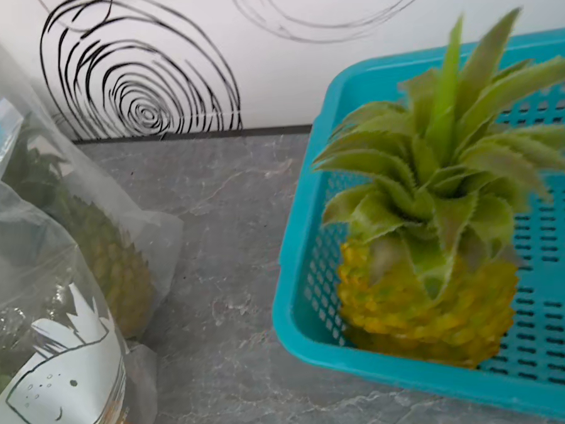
<question>how far away is point (332, 263) from point (98, 73)
[A] 5.0 centimetres
[B] 44.4 centimetres
[C] 21.5 centimetres
[D] 10.4 centimetres</question>
<answer>B</answer>
<question>For this image, is the camera closer to point (483, 407) or not, when compared with point (547, 13)?
[A] No
[B] Yes</question>
<answer>B</answer>
<question>Which one is more in the foreground, point (193, 98) or point (332, 263)?
[A] point (193, 98)
[B] point (332, 263)</question>
<answer>B</answer>
<question>Point (184, 196) is how far from the camera?
[A] 25.2 centimetres
[B] 51.6 centimetres
[C] 12.3 centimetres</question>
<answer>B</answer>
<question>Please tell me the depth of point (378, 70) as seen from the camera.
[A] 27.7 centimetres
[B] 40.5 centimetres</question>
<answer>B</answer>
<question>How far does the camera sit from point (98, 73)?
[A] 28.0 centimetres
[B] 58.2 centimetres</question>
<answer>B</answer>
